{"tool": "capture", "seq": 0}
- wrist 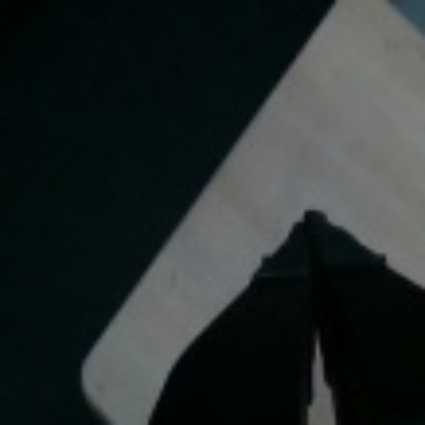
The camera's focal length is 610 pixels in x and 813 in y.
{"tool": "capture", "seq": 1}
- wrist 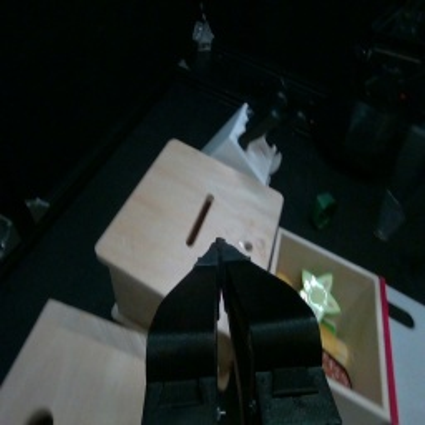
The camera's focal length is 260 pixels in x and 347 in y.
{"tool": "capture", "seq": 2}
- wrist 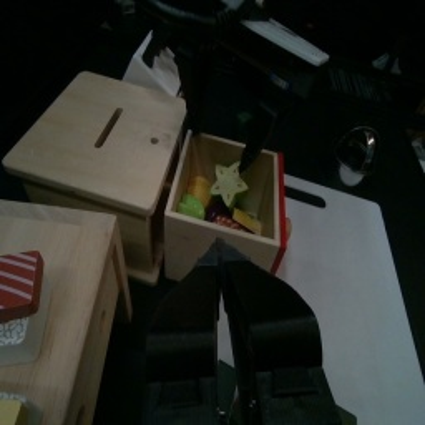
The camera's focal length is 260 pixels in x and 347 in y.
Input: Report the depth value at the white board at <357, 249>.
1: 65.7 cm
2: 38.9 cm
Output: 2
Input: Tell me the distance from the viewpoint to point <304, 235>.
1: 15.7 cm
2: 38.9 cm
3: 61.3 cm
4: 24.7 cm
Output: 2
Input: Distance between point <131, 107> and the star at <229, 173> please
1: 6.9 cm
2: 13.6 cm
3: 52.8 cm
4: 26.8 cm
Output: 2
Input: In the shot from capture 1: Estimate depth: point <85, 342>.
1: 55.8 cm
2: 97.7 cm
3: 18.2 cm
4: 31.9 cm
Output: 3
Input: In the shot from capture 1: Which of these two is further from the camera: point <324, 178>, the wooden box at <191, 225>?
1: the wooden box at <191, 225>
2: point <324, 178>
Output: 2
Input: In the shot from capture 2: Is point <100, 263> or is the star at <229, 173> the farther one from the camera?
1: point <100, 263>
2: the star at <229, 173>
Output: 2
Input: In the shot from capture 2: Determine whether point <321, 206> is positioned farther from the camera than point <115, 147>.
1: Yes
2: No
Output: 1
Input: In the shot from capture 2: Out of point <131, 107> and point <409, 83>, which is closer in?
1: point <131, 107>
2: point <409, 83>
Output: 1
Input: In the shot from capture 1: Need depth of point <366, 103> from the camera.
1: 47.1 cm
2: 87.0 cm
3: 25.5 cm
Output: 1
